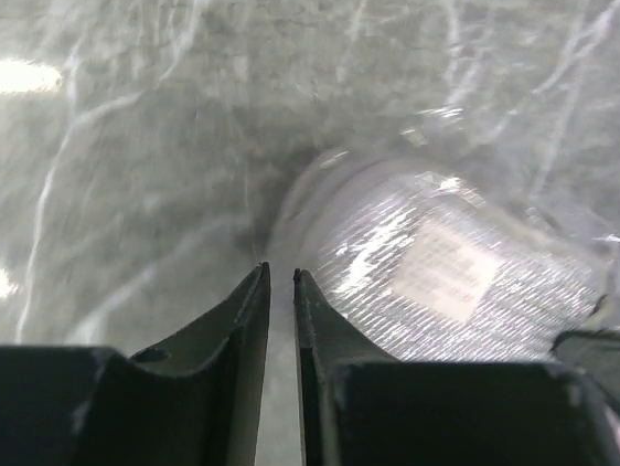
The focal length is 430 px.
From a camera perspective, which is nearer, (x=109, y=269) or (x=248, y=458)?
(x=248, y=458)

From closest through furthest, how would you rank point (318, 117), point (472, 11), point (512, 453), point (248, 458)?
point (512, 453)
point (248, 458)
point (318, 117)
point (472, 11)

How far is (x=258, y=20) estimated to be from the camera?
0.20 meters

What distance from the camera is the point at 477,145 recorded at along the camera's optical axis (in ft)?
0.92

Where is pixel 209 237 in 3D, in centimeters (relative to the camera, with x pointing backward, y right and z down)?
(-21.2, -5.0, 0.2)

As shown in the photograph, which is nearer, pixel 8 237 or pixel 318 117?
pixel 8 237

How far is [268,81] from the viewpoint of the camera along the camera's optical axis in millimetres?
206

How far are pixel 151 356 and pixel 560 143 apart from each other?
0.33 m

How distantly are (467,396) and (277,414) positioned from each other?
247 millimetres

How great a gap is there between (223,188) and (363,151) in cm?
8.2

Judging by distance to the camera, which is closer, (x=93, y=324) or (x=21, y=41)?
(x=21, y=41)

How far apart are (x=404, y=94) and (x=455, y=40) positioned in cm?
4.7

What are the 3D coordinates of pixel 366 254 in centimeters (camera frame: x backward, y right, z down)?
(-24.2, 3.2, 1.2)

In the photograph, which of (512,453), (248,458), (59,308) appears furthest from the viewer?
(59,308)

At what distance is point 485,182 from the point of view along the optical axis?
11.45 inches

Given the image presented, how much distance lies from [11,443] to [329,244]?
210 mm

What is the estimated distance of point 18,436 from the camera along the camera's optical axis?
30 mm

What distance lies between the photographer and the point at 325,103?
0.732 feet

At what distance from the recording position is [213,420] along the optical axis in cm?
6.2

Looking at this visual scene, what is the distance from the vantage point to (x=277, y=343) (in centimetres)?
24.5

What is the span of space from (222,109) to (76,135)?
0.06 m

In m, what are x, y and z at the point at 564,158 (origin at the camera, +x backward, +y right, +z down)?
(-0.322, 0.189, -0.055)

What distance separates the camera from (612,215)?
1.217ft
